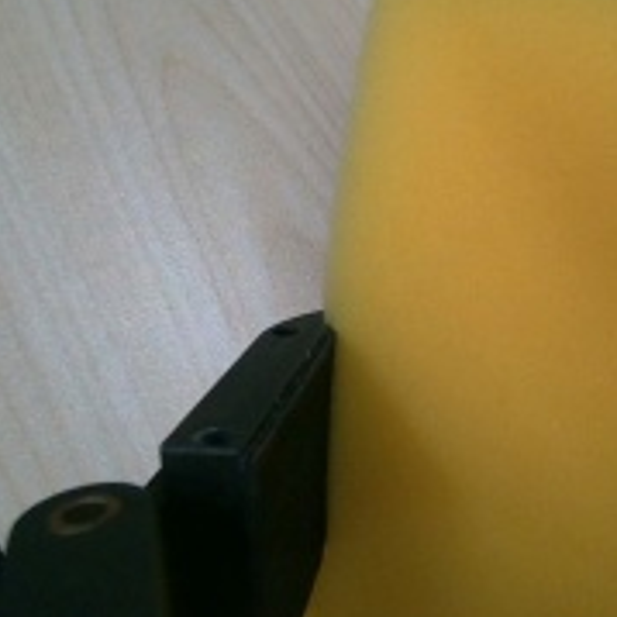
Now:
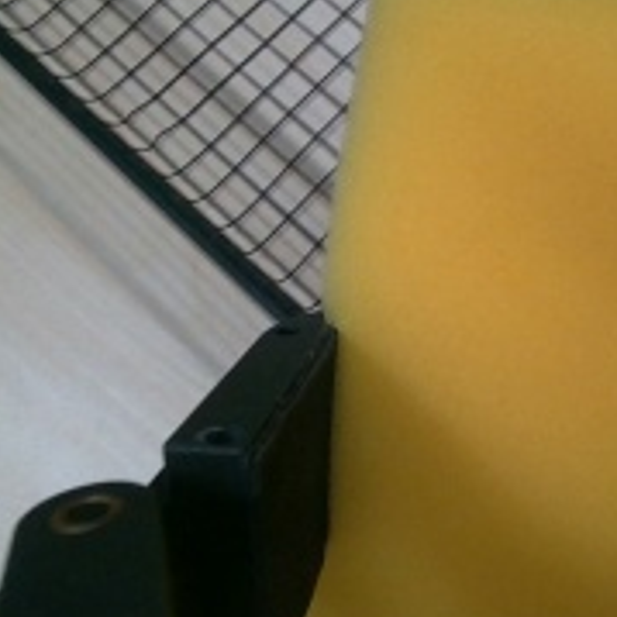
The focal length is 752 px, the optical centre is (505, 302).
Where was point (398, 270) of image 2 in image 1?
moved
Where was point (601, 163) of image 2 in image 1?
moved
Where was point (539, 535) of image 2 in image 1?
moved
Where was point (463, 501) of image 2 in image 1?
moved
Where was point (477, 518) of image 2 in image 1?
moved
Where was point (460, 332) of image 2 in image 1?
moved
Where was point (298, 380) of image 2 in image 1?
on the gripper
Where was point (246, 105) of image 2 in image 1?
out of view
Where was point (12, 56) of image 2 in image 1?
out of view
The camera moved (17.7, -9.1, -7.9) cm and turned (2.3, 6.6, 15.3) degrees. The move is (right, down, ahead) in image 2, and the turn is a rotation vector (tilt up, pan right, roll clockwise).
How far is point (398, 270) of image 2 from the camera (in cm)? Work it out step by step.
Match in image 1: it moved, so can't triangulate
Estimated depth ≈ 8.4 cm
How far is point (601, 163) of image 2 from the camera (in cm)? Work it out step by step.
Match in image 1: it moved, so can't triangulate
Estimated depth ≈ 8.3 cm
